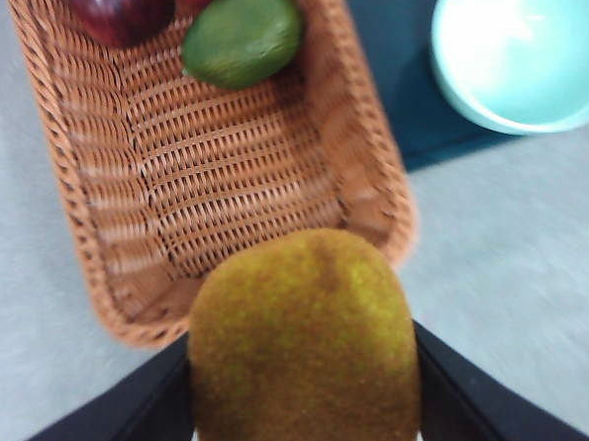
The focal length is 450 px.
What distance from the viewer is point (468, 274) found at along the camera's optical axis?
1.061 feet

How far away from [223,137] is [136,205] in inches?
3.08

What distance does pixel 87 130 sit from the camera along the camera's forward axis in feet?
0.97

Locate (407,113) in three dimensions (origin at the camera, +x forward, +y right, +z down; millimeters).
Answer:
(337, 85, -81)

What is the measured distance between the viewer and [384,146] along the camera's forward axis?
27.4 centimetres

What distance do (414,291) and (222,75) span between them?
201mm

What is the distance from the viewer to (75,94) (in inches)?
11.66

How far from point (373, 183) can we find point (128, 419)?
0.23 metres

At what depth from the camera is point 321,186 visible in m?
0.33

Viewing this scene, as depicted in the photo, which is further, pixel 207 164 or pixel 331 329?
pixel 207 164

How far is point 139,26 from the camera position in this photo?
30.9 cm

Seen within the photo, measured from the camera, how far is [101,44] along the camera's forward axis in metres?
0.33

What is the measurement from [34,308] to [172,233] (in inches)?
4.52

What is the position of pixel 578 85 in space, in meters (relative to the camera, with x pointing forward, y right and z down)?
(0.305, 0.195, -0.093)

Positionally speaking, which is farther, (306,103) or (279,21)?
(306,103)

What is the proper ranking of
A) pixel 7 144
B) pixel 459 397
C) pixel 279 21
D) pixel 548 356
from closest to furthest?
pixel 459 397, pixel 279 21, pixel 548 356, pixel 7 144

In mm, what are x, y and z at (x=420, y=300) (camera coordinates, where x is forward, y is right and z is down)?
(322, 91, 58)

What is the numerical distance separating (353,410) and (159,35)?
323 millimetres

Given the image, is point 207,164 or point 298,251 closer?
point 298,251

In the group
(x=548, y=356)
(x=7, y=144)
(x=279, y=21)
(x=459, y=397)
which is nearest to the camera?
(x=459, y=397)

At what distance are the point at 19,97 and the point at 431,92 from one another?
312mm

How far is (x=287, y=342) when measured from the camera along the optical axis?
88 mm

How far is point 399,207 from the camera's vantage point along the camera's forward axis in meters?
0.27
